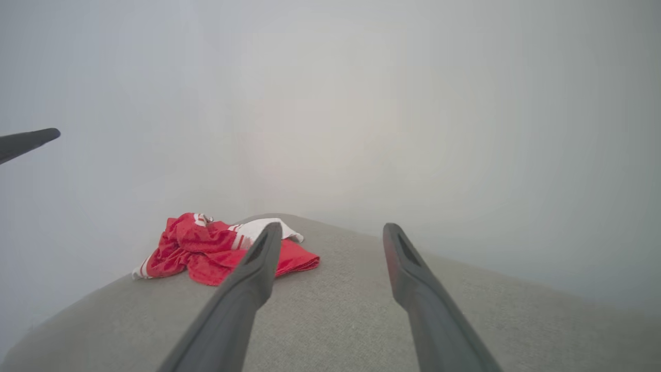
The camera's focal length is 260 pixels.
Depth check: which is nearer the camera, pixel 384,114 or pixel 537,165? pixel 537,165
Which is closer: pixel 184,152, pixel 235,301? pixel 235,301
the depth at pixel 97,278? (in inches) ~29.6 inches
